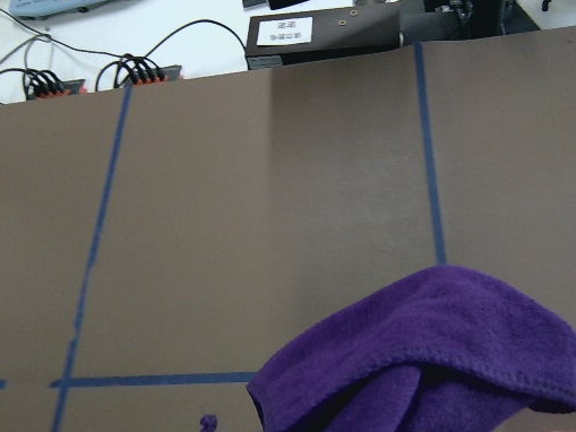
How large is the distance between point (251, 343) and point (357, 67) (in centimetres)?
37.0

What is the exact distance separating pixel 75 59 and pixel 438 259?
0.791 m

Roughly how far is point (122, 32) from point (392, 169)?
2.125ft

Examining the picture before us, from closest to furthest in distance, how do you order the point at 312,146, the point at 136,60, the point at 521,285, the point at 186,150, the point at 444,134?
1. the point at 521,285
2. the point at 444,134
3. the point at 312,146
4. the point at 186,150
5. the point at 136,60

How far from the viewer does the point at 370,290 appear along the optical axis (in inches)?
21.69

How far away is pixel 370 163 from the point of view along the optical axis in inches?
24.05

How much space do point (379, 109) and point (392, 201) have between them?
128 mm

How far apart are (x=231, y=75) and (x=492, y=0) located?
13.80 inches

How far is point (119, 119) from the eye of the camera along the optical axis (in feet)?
2.452

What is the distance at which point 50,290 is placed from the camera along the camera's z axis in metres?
0.658

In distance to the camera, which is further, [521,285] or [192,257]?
[192,257]

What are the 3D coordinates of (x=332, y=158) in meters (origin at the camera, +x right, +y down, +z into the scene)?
(0.053, -0.069, 0.627)

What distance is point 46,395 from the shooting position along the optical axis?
0.600 meters

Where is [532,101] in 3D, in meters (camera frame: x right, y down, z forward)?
(0.280, -0.132, 0.588)

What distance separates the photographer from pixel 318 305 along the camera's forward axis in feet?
1.835

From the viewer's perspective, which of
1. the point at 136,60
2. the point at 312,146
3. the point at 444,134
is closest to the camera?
the point at 444,134

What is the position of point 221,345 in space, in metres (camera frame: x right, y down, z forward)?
(-0.072, 0.140, 0.570)

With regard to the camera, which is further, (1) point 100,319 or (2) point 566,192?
(1) point 100,319

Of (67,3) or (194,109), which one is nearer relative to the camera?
(194,109)

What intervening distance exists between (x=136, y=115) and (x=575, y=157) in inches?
22.11

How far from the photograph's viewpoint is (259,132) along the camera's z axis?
0.671 metres

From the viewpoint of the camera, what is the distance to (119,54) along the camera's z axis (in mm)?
962

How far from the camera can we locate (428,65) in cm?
64.5
